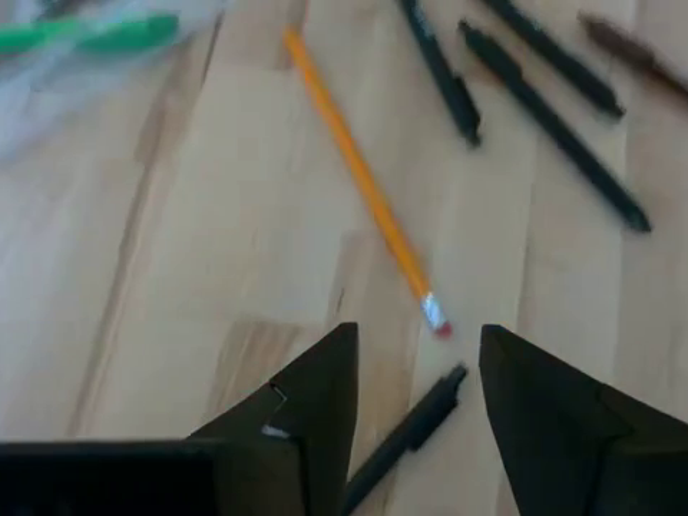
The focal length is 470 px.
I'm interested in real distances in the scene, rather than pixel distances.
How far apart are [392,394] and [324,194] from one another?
10.0cm

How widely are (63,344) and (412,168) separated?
0.18 m

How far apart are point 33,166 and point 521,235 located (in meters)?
0.24

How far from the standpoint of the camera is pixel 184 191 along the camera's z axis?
0.23 m

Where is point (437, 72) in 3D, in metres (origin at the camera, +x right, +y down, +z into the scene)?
(0.049, -0.095, 0.236)

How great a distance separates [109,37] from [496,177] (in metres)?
0.21

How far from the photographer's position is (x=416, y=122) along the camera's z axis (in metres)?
0.23

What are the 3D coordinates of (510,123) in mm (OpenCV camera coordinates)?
(85, -68, 232)

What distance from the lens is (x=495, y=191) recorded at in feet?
0.73

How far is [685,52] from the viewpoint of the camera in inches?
9.31

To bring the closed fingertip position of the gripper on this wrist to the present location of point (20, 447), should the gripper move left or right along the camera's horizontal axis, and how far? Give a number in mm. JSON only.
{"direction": "left", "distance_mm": 43}

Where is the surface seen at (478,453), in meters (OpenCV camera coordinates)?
(0.059, 0.086, 0.198)

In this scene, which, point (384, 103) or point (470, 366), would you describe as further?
point (384, 103)

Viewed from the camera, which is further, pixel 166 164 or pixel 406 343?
pixel 166 164

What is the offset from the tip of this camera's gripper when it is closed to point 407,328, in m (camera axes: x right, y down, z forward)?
(0.011, 0.012, 0.103)

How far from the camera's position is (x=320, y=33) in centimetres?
24.9

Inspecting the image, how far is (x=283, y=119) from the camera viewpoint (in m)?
0.24

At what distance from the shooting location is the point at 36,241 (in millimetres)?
231

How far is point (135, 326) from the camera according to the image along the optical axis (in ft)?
0.72

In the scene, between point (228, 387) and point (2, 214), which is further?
point (2, 214)

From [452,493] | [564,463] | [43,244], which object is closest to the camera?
[564,463]

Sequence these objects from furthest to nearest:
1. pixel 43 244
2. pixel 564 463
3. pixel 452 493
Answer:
pixel 43 244
pixel 452 493
pixel 564 463

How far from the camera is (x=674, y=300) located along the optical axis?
0.21 meters

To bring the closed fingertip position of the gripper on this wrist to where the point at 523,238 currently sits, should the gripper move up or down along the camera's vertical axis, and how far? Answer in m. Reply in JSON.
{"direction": "up", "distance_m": 0.030}

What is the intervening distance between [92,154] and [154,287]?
7.7 cm

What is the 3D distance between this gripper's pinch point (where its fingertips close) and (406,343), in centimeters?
10.4

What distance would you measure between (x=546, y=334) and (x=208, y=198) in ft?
0.57
